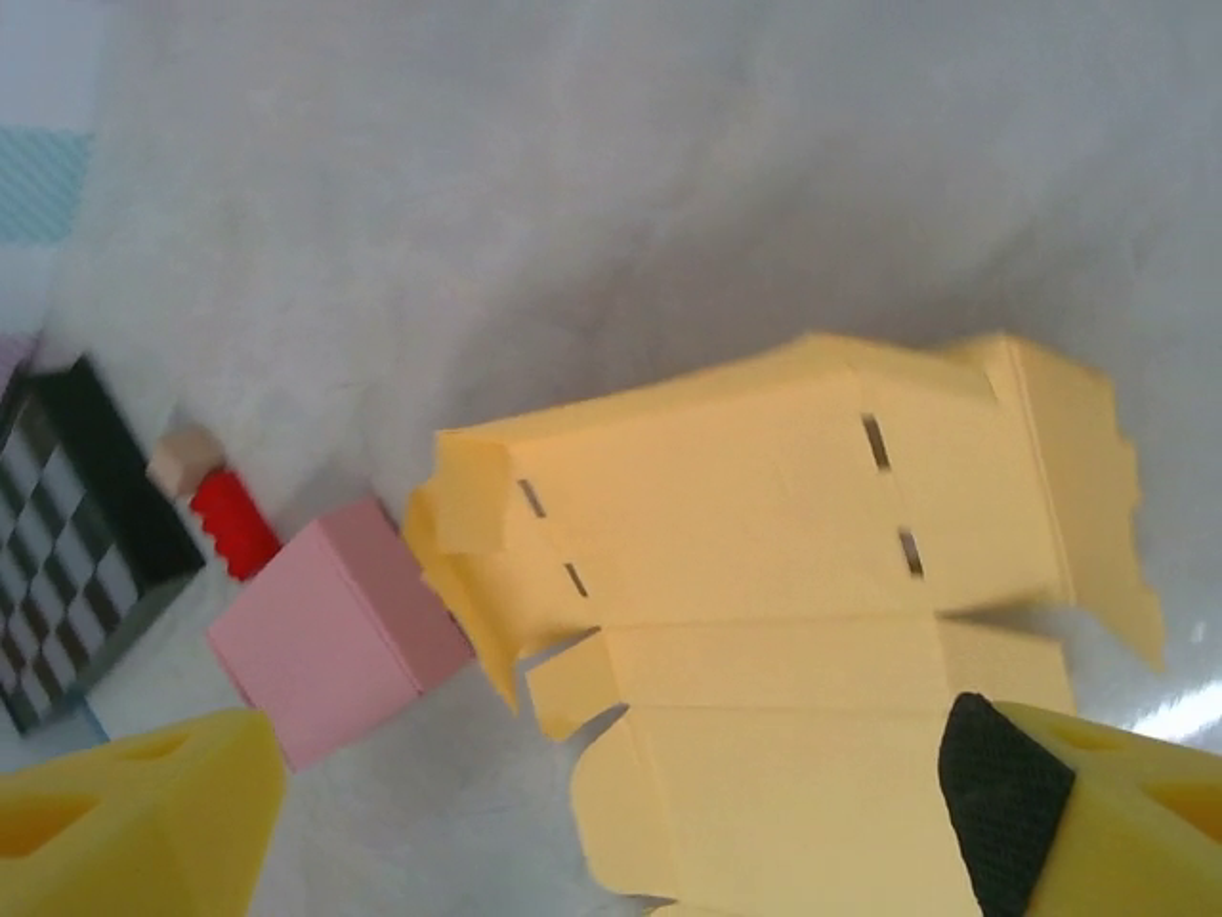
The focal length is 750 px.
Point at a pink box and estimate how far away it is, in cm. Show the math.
Position in the image: (335, 631)
Edge pixels: (280, 552), (388, 717)
Apparent span = sqrt((388 - 280)**2 + (717 - 552)**2) = 197 px
Physical span ~ 10.2 cm
Distance = focal length * physical span / apparent span = 750 * 10.2 / 197 = 38.8 cm
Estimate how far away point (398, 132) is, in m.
0.342
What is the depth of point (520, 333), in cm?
33.4
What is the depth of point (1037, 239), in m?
0.226
